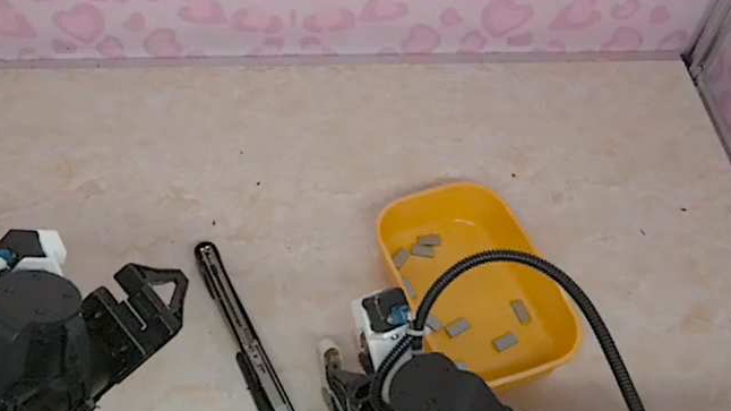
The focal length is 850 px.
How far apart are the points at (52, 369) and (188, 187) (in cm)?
54.6
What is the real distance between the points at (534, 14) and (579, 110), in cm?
15.1
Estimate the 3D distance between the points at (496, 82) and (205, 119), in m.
0.42
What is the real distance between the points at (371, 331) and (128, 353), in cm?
21.8
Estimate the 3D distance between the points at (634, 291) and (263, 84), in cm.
55.0
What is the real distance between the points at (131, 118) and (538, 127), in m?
0.56
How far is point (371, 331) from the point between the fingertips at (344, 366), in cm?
11.6
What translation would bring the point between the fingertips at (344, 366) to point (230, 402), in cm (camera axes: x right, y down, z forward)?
-11.4, 6.0, 7.8
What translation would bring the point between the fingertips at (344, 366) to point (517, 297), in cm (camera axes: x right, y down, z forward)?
21.7, -3.9, 14.9
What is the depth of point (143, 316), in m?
0.65
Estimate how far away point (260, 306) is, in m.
0.98
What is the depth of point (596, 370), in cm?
93.2
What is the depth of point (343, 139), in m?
1.15
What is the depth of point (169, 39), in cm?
124.7
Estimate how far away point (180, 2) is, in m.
1.19
